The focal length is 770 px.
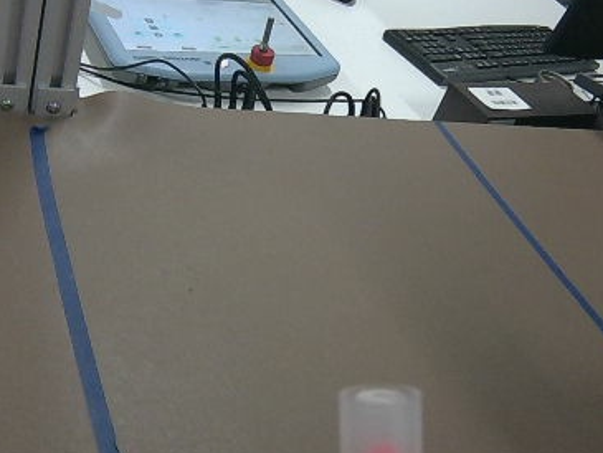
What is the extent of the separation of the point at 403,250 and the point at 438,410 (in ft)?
0.50

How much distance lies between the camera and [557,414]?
20.18 inches

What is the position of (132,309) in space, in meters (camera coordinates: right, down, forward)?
(-0.101, 0.050, 0.467)

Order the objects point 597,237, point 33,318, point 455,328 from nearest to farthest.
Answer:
point 33,318 < point 455,328 < point 597,237

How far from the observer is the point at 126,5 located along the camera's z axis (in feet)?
3.05

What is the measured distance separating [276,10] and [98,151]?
553mm

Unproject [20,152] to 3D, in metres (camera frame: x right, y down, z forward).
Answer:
(-0.196, -0.052, 0.543)

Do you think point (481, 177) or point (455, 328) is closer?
point (455, 328)

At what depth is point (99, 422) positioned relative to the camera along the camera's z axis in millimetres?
404

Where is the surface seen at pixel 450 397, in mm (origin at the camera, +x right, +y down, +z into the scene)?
(96, 110, 494)

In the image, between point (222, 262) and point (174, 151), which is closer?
point (222, 262)

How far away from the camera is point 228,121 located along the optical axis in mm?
660

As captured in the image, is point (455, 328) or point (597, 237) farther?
point (597, 237)

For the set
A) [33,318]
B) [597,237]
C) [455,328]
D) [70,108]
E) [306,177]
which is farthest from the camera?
[597,237]

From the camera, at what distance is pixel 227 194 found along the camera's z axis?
1.908 ft

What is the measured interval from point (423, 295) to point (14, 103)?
0.33 meters

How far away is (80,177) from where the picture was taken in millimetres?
543

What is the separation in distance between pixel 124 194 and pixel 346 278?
168 mm

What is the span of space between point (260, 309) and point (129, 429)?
12.4cm

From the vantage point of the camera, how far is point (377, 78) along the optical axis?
1.07 metres

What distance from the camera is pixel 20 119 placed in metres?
0.57

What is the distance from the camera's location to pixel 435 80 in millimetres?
1115

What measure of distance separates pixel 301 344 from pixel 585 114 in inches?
27.59
